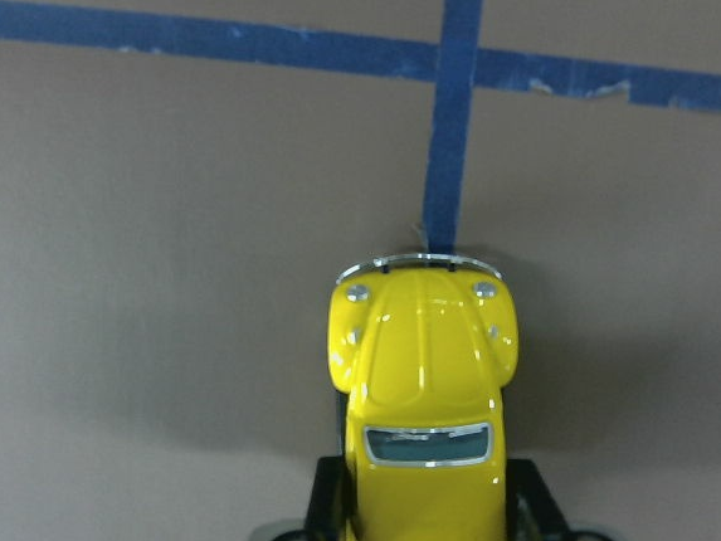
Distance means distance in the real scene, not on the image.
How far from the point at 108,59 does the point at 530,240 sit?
0.124 metres

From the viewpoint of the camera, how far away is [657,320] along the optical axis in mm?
165

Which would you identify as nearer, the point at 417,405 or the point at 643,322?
the point at 417,405

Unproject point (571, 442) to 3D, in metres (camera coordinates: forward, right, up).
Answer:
(0.170, 0.063, -0.051)

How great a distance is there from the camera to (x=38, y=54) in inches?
6.20

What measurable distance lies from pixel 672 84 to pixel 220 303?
13.8cm

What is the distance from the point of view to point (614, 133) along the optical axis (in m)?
0.158

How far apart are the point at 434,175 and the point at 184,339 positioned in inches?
3.32

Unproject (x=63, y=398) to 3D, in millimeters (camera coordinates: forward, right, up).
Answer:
(170, -85, -37)

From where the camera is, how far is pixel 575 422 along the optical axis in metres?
0.170

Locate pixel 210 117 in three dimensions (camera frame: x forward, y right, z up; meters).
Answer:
(0.159, -0.040, 0.041)

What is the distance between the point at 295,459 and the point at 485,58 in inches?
4.94

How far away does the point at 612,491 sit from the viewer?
172mm

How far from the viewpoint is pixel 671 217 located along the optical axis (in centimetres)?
16.1

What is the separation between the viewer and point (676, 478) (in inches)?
6.75

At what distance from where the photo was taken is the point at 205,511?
174mm

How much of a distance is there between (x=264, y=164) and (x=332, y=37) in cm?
3.8

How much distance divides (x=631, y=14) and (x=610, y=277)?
71 mm

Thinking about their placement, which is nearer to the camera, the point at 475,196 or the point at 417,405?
the point at 417,405

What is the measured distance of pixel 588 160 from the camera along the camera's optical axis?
0.159 meters

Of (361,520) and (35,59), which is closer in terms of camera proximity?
(361,520)
